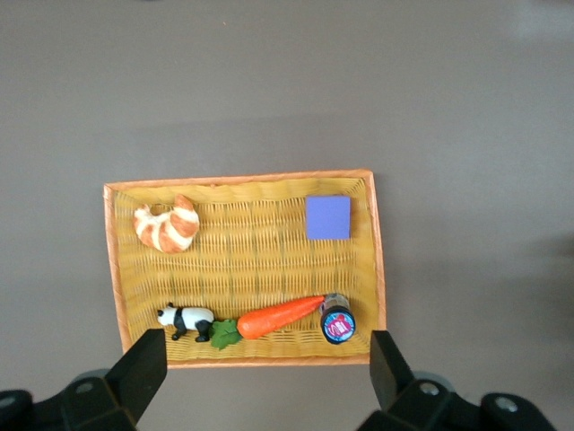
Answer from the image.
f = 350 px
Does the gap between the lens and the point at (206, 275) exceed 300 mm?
Yes.
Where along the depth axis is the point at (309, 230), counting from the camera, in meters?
Its depth is about 0.495 m.
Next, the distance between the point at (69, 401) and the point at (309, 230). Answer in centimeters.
I get 40.8 cm.
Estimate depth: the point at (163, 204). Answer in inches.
22.1 in or so.
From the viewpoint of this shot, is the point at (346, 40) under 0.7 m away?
Yes.
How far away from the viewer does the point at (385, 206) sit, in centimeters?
I'd estimate 55.6 cm.
